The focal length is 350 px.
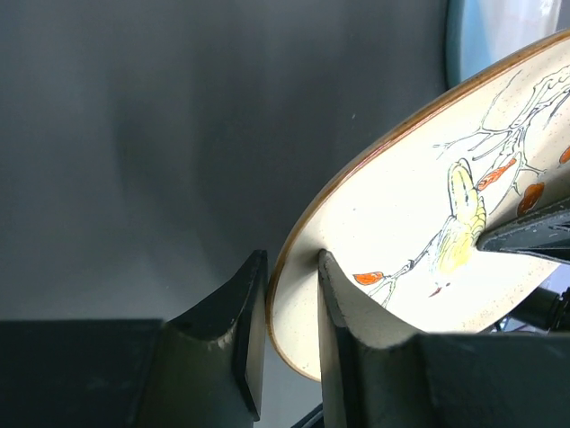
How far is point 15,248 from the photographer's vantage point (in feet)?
0.401

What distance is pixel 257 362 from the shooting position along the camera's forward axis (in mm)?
103

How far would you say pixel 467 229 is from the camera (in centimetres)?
18.2

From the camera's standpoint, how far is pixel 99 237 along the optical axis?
0.459ft

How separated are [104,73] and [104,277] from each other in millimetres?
80

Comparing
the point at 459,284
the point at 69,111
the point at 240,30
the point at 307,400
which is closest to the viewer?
the point at 69,111

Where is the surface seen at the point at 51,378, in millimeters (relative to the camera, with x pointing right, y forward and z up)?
(-21, 31, -15)

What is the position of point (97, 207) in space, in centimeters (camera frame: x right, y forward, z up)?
(-7.3, 13.6, 0.3)

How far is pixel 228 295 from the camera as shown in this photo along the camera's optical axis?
9.6 centimetres

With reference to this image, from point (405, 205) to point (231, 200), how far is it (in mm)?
83

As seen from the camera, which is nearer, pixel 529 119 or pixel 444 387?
pixel 444 387

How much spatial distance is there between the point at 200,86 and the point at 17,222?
85mm

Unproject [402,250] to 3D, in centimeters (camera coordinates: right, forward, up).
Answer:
(5.7, 16.8, -1.8)

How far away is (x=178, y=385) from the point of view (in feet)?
0.150

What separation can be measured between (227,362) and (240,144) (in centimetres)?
12.6

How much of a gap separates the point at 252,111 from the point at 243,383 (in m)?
0.128

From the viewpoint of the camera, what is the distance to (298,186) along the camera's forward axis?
0.669ft

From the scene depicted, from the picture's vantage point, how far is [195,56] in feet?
0.478

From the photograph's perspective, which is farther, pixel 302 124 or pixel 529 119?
pixel 302 124

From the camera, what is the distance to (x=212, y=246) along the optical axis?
17.7 centimetres

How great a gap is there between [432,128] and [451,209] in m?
0.058

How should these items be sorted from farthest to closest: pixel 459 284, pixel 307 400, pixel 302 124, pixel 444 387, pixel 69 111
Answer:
pixel 307 400, pixel 459 284, pixel 302 124, pixel 69 111, pixel 444 387

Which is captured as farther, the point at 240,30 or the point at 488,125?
the point at 240,30
